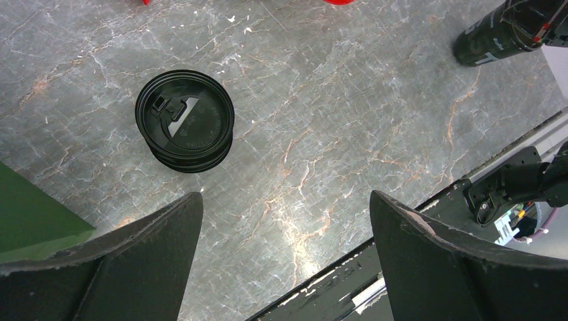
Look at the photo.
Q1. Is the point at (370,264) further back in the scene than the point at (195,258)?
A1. Yep.

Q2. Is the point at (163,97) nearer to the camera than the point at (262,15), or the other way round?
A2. The point at (163,97).

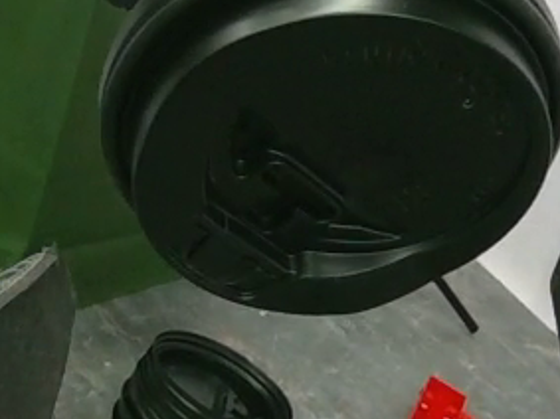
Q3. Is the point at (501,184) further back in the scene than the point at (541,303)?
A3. Nope.

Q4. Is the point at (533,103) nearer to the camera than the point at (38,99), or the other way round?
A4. The point at (533,103).

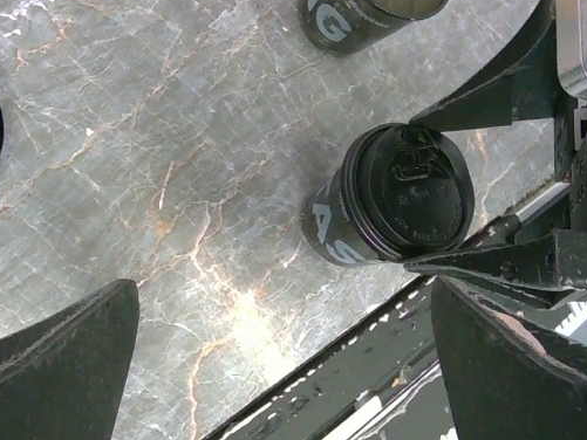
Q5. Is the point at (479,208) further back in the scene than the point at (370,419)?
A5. Yep.

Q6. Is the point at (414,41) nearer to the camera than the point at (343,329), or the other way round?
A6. The point at (343,329).

